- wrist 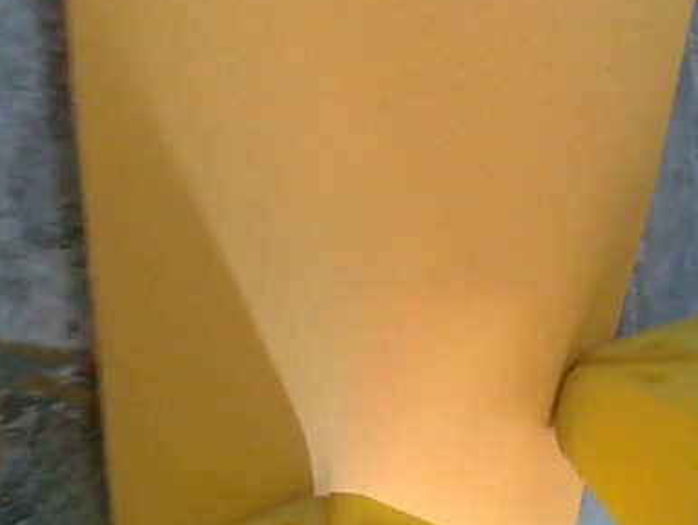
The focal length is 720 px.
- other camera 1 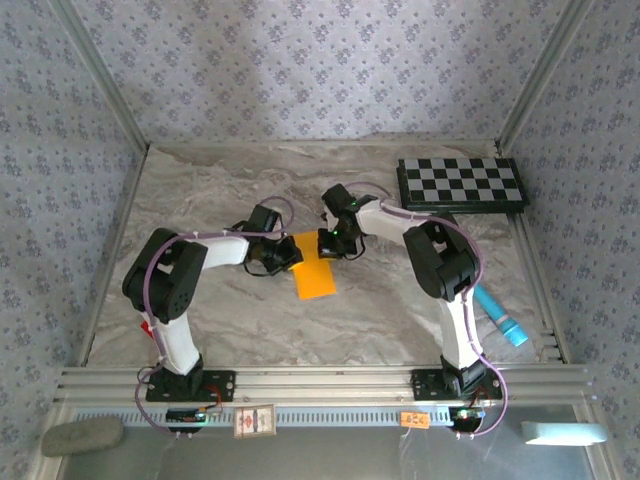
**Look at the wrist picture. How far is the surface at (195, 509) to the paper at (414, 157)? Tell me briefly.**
They're about 4.5 centimeters apart.

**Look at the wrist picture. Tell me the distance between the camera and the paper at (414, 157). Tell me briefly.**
That's 8.1 centimeters.

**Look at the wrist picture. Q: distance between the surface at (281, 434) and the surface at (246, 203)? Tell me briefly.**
I'd say 2.9 centimeters.

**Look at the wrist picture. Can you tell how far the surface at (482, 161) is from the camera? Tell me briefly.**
8.9 centimeters from the camera.

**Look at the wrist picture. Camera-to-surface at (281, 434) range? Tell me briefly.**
Depth: 8.2 centimeters.

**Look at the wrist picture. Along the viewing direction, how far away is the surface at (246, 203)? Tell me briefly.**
6.7 centimeters.

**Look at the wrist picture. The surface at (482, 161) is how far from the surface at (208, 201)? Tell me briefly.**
Roughly 3.9 centimeters in a straight line.

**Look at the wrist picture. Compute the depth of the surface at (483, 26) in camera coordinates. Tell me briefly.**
I'd estimate 8.1 centimeters.

